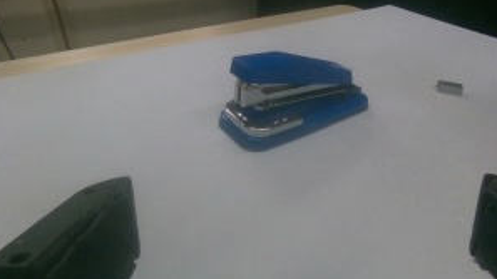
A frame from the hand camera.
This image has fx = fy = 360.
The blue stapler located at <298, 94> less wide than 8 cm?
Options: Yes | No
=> Yes
